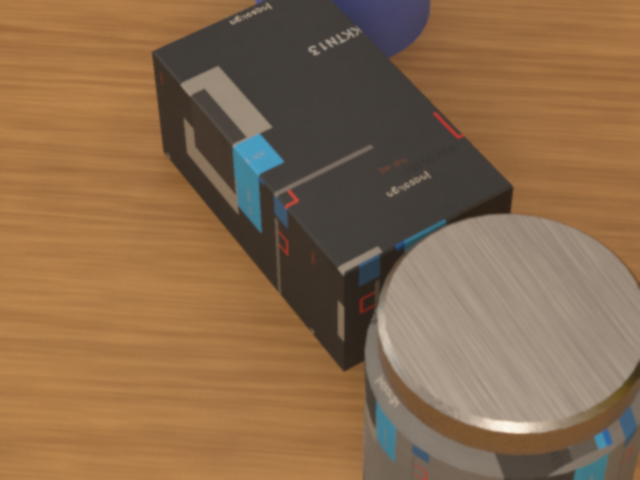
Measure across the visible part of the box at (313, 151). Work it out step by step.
Actual size ≈ 9.1 cm
Edge pixels: (230, 233), (398, 69)
Size in the image = √((398 - 230)² + (233 - 69)²) = 235 px
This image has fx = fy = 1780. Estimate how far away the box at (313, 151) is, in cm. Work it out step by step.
Distance = focal length · actual size / size in the image = 1780 · 9.1 / 235 = 68.9 cm
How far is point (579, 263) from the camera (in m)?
0.522
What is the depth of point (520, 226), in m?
0.532
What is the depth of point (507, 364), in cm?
49.9
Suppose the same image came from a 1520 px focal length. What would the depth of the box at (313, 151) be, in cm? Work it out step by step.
Distance = focal length · actual size / size in the image = 1520 · 9.1 / 235 = 58.9 cm
